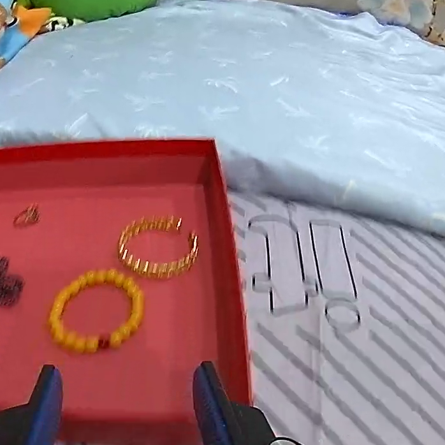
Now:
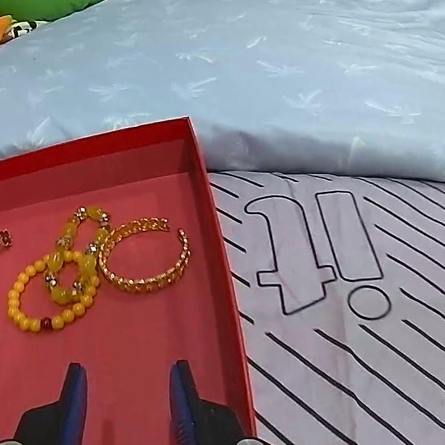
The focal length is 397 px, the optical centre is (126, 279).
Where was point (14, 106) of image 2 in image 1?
[52, 98]
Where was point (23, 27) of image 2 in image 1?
[61, 22]
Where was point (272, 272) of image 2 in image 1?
[265, 280]
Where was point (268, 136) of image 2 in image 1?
[278, 167]
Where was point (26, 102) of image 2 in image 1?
[64, 96]
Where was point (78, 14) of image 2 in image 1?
[114, 20]
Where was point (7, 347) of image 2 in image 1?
[28, 307]
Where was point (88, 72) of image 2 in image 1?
[123, 80]
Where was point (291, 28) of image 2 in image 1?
[312, 73]
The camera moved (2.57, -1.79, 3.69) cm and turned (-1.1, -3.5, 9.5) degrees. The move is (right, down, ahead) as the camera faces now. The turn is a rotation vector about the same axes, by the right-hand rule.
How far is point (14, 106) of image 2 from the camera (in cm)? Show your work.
Match in image 1: (52, 98)
Lens distortion: too large to triangulate
Depth ~ 38.9 cm
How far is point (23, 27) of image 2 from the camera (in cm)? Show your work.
Match in image 1: (61, 22)
Lens distortion: too large to triangulate
Depth ~ 68.6 cm
